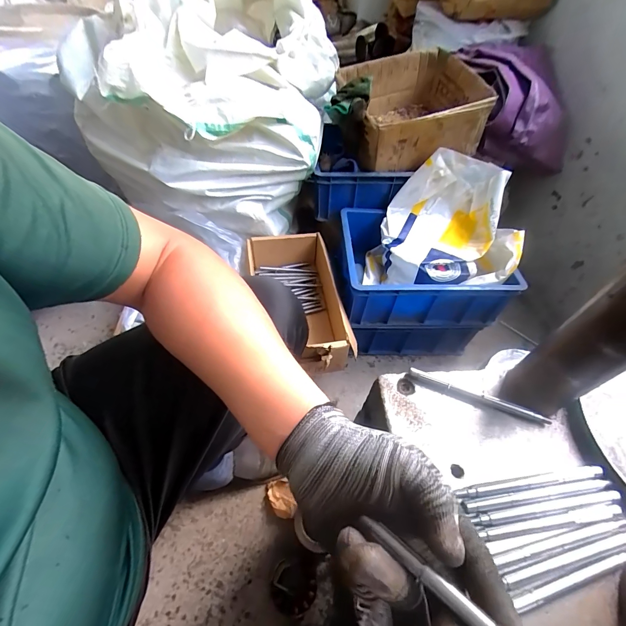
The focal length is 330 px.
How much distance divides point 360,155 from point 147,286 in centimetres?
69.3

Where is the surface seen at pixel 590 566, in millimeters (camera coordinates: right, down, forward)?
(249, 227, 298)

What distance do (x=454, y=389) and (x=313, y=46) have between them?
868 millimetres

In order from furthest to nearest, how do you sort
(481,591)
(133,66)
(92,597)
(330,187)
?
(330,187) → (133,66) → (92,597) → (481,591)

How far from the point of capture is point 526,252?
43.64 inches

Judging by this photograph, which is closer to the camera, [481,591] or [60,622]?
[481,591]

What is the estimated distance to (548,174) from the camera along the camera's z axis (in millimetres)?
1005

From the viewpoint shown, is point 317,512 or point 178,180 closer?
point 317,512

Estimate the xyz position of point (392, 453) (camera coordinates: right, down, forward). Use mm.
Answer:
(52, 92, 218)

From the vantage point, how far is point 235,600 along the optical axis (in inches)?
23.85

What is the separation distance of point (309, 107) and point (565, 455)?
82.0 centimetres

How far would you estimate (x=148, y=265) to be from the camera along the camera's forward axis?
33.0 centimetres

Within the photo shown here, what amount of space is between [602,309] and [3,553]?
48.0 centimetres

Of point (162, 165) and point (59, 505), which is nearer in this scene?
point (59, 505)

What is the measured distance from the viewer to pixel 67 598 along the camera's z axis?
24.9cm

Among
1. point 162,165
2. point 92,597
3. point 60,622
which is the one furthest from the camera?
point 162,165

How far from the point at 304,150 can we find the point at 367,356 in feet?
1.818

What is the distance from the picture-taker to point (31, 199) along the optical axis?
0.753ft

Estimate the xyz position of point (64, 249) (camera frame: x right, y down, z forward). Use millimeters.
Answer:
(-189, -48, 254)

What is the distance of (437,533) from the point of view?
7.69 inches

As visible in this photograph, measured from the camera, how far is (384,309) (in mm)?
785

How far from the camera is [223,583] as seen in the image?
2.037 feet

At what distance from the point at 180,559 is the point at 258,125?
2.974 ft
